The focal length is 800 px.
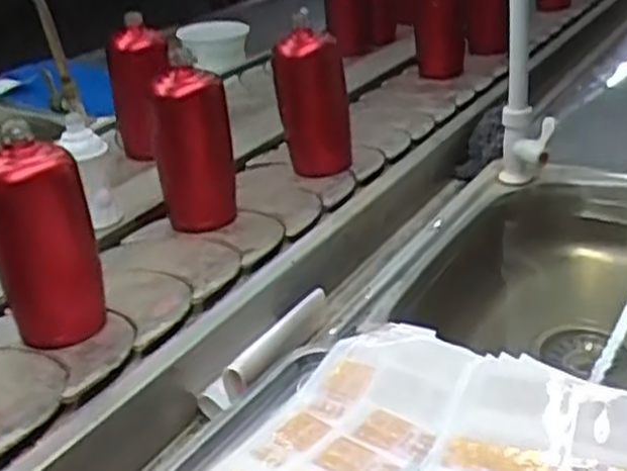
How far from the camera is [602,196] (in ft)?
3.10

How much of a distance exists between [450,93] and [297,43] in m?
0.34

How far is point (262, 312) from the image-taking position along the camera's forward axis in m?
0.76

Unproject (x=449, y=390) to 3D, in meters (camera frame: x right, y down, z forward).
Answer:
(0.101, 0.115, 0.589)

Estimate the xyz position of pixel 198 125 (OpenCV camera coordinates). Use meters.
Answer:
(-0.123, -0.117, 0.858)

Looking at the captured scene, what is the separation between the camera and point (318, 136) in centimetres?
109.0

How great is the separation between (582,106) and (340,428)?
126.5 centimetres

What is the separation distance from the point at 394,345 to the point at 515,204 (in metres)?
0.36

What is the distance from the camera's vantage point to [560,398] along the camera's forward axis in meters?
0.54

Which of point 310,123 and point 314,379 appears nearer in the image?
point 314,379

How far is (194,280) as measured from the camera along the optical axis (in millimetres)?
787

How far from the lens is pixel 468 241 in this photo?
903 millimetres

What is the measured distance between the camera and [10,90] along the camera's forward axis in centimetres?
172.0

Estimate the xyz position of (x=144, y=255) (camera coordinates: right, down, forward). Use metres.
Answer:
(-0.178, 0.021, 0.847)

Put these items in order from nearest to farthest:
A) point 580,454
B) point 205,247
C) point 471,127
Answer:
point 580,454
point 205,247
point 471,127

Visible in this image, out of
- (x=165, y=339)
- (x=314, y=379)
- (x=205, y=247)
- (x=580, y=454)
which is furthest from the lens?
(x=205, y=247)

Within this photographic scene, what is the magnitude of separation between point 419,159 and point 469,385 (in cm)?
49.1

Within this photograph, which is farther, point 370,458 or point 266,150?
point 266,150

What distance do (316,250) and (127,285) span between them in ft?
0.62

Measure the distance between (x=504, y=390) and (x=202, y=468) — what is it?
0.22m

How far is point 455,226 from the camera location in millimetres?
886

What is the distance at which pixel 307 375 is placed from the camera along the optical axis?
63.7 centimetres

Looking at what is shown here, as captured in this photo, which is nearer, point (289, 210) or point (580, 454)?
point (580, 454)
